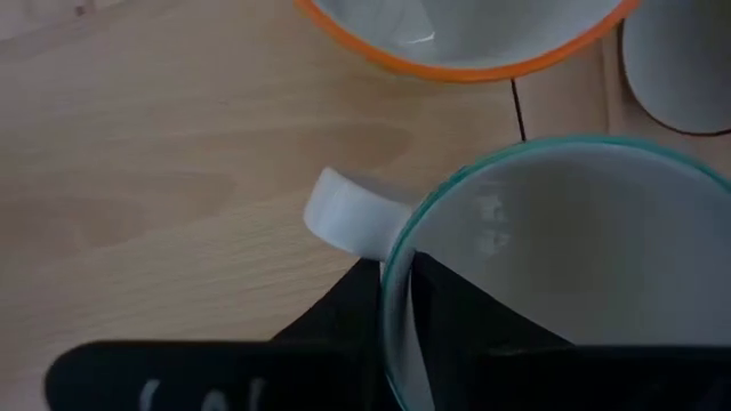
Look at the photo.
What left-right and up-down translation of the end effector aligns it with the cup at pixel [676, 33], leaving depth alone?
a: 142 millimeters to the left and 75 millimeters up
b: 142 millimeters to the right and 75 millimeters up
c: 142 millimeters to the left and 75 millimeters down
d: 142 millimeters to the right and 75 millimeters down
b: 142 millimeters to the right and 75 millimeters up
Sideways move to line up with the mug at pixel [450, 40], please.
a: 27 millimeters to the right
b: 27 millimeters to the left
a: 27 millimeters to the right
What's the along-axis gap between the gripper tips and the mug at pixel [450, 40]?
a: 59 millimeters
b: 85 millimeters
b: 85 millimeters
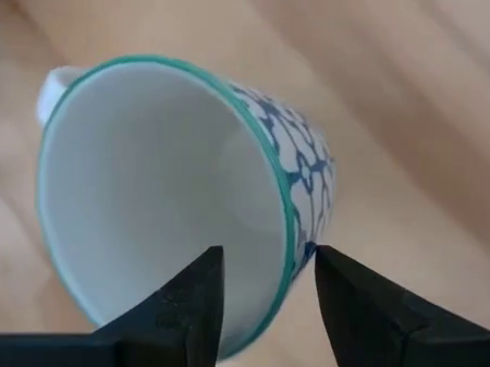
What left-right and up-down translation of the end effector aligns it with the mug at pixel [188, 167], leaving depth alone?
a: 34 millimeters to the left and 12 millimeters up
b: 34 millimeters to the right and 12 millimeters up
a: 34 millimeters to the left and 12 millimeters up
What's the along-axis gap between the gripper tips and the mug at pixel [188, 167]?
a: 92 millimeters
b: 219 millimeters
c: 60 millimeters
d: 142 millimeters
c: 60 millimeters
